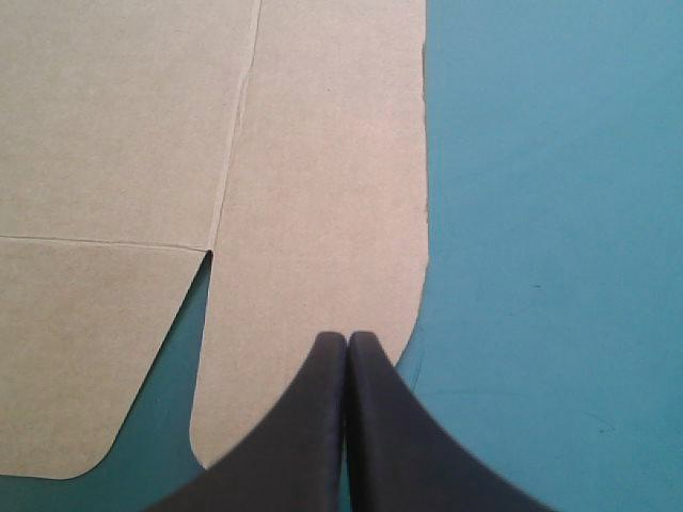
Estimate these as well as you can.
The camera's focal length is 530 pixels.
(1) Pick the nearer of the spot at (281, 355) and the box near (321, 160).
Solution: The spot at (281, 355).
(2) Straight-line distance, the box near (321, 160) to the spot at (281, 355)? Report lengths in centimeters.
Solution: 9.6 centimetres.
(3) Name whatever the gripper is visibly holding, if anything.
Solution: Nothing visible
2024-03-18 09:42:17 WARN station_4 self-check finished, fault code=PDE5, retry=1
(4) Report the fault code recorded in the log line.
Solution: The fault code is PDE5.
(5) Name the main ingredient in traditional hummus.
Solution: Chickpeas
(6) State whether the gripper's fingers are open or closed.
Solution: The gripper's fingers are closed.
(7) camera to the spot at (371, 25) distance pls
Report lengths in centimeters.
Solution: 29.4 centimetres.
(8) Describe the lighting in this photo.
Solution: Soft and fairly even
